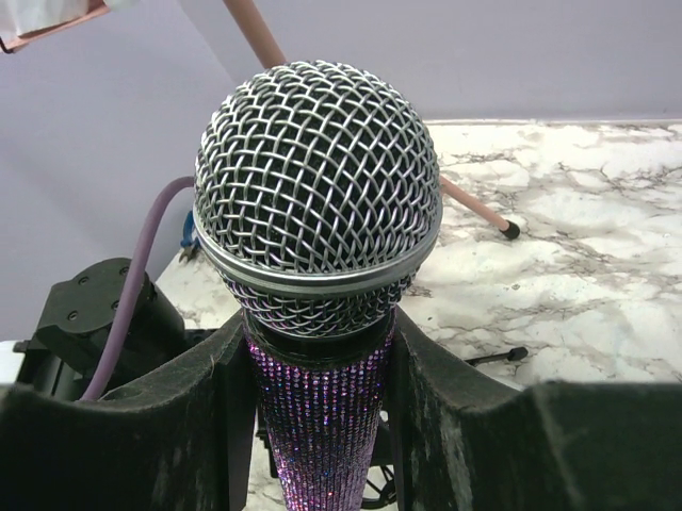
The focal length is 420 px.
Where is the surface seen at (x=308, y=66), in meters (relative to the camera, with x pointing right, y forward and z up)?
(-0.007, 0.083, 0.038)

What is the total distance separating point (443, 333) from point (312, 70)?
0.463 meters

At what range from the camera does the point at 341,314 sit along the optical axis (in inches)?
3.41

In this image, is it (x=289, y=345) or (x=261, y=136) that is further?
(x=289, y=345)

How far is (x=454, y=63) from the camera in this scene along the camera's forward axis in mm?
652

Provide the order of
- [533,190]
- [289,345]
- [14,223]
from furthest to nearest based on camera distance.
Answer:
[14,223], [533,190], [289,345]

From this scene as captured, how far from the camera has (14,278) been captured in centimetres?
67.3

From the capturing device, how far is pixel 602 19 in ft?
1.665

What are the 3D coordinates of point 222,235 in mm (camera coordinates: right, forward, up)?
(-23, 80, 4)

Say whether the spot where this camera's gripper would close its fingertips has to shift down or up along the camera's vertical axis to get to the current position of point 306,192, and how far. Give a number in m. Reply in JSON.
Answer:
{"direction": "up", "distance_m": 0.031}

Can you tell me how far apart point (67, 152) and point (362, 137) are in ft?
2.639

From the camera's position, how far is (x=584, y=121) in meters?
0.606

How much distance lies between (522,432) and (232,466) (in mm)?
78

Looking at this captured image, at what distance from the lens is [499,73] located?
63.1 cm

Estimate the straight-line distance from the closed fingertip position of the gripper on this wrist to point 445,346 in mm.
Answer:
380

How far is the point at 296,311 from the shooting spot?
0.084m

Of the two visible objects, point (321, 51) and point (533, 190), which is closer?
point (533, 190)

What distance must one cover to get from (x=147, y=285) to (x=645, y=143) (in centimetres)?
61.4

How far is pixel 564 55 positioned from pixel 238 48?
61.4 centimetres

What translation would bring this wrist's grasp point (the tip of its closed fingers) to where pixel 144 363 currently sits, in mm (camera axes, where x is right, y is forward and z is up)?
(-120, 113, -47)

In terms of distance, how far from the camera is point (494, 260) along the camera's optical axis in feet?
1.758

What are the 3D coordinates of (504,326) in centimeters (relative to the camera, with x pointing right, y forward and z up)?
(18.5, 48.1, -7.8)

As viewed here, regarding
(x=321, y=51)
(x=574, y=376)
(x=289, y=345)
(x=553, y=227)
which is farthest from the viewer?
(x=321, y=51)

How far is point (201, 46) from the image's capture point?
86.6 cm

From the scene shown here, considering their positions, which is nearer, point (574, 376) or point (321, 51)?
point (574, 376)

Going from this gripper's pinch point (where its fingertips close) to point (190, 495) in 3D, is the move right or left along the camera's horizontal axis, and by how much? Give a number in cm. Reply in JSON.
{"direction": "left", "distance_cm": 2.2}

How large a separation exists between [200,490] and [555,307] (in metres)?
0.473
